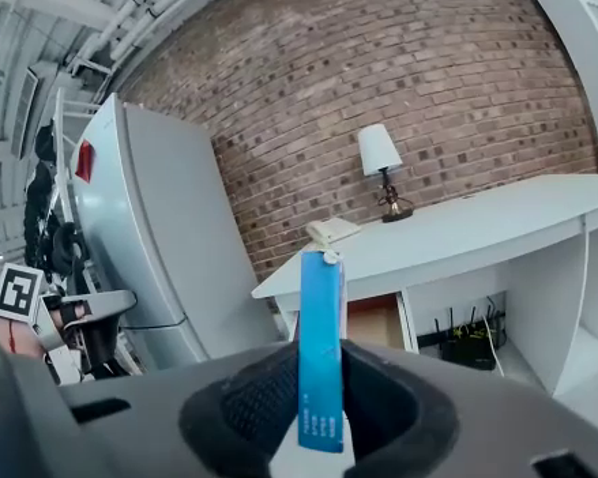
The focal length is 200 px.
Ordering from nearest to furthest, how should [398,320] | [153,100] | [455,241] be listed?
1. [455,241]
2. [398,320]
3. [153,100]

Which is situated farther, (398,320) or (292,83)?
(292,83)

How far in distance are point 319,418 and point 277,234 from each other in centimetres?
101.5

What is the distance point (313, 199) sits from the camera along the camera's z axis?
97.9 cm

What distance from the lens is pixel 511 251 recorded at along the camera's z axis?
1.005 feet

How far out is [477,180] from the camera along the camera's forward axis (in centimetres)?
70.8

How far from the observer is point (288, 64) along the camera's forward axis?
0.860 metres

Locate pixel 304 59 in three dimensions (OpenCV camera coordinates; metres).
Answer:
(0.006, -0.887, 0.830)

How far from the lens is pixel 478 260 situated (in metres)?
0.337

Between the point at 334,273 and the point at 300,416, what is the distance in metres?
0.078

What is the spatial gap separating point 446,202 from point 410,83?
564 mm

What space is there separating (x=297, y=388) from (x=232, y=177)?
114.4 centimetres

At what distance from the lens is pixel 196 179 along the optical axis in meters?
0.870

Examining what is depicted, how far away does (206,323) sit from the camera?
709mm

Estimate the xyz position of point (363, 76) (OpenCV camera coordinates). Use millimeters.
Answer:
(275, -748, 772)

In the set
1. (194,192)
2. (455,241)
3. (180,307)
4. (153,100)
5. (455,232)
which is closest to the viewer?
(455,241)

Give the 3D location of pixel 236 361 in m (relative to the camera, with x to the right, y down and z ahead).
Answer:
(-0.028, 0.053, 0.080)

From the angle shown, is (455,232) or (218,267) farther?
(218,267)

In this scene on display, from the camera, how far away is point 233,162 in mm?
1071

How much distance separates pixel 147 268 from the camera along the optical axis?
0.575 meters

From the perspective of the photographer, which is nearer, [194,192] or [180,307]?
[180,307]

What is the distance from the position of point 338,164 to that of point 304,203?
0.250 m

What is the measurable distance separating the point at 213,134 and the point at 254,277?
0.839 meters
